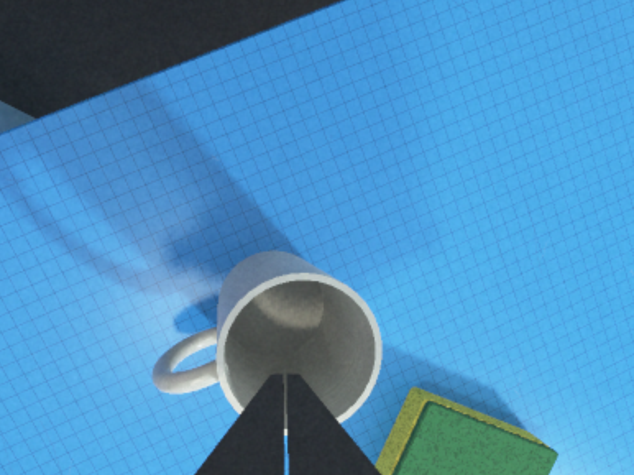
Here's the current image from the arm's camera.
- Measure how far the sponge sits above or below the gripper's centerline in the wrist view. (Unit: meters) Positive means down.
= 0.109
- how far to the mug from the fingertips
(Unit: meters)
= 0.131
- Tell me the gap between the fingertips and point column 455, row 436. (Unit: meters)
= 0.182
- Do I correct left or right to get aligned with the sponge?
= right
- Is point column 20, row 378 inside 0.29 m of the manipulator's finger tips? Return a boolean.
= true
